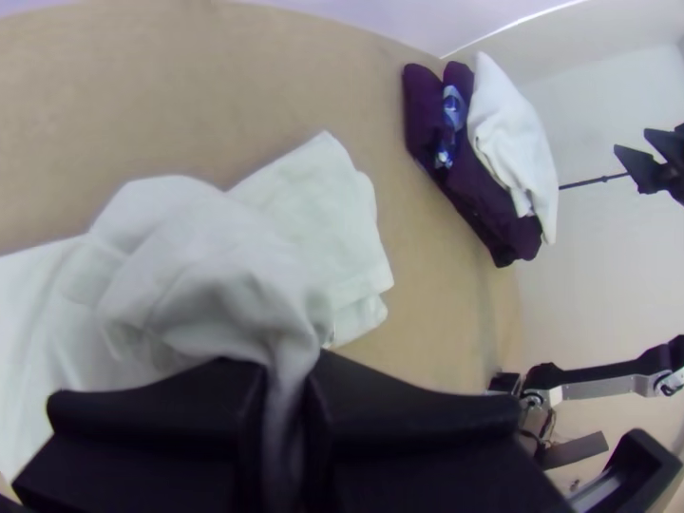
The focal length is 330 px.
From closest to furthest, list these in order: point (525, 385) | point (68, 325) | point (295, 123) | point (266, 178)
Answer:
point (68, 325)
point (266, 178)
point (295, 123)
point (525, 385)

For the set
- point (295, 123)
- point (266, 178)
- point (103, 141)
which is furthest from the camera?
point (295, 123)

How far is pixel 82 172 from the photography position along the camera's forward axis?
16.0 centimetres

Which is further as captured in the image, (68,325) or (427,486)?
(68,325)

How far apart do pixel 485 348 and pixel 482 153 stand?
0.351 metres

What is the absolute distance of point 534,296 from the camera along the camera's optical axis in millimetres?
1183

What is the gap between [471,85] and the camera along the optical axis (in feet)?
1.369

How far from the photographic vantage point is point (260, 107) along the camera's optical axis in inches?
10.63

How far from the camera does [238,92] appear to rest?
0.838 feet

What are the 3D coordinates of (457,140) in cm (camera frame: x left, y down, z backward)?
(-16.0, -15.4, -40.5)

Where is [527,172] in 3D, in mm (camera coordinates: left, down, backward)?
(-276, -120, -413)

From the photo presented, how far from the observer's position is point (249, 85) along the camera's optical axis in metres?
0.264

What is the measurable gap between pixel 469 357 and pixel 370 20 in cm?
69.3

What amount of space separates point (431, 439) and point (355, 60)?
1.490 ft

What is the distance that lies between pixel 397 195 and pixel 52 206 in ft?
1.165

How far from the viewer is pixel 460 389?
468mm

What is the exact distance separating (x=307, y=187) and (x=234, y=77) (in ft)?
0.420

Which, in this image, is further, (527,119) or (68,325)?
(527,119)

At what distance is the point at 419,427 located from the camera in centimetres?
3.9

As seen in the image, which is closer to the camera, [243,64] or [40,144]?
[40,144]

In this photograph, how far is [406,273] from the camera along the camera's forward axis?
0.386m

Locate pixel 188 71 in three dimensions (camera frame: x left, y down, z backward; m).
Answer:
(0.122, -0.159, -0.223)

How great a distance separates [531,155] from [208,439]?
52.4 cm
